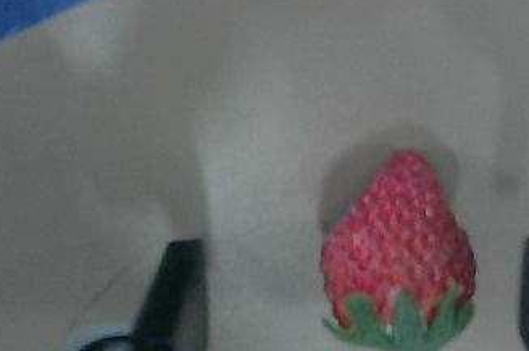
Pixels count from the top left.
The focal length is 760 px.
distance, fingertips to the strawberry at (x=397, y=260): 0.8 inches
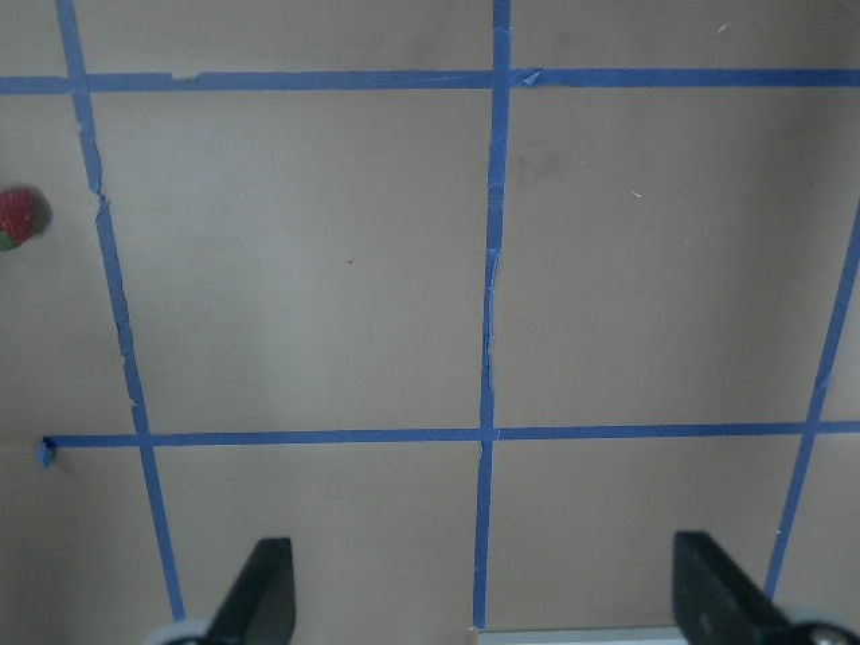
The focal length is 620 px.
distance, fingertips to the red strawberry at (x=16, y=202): 13.9 inches
